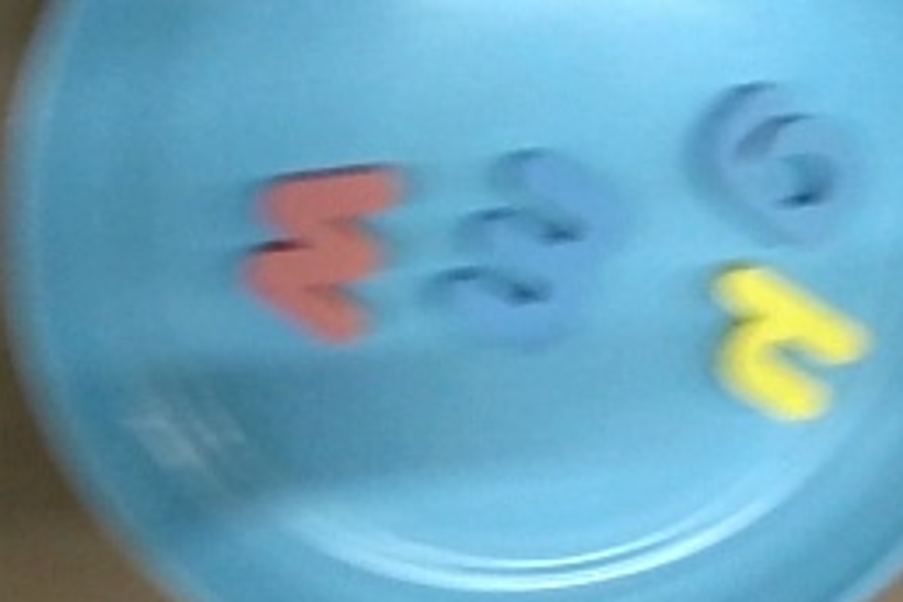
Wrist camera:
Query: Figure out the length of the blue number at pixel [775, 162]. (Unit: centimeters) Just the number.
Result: 3.1
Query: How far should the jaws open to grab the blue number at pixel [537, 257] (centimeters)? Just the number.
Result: 2.6
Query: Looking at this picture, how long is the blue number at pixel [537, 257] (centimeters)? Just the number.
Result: 3.9
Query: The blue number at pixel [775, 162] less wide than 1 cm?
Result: nope
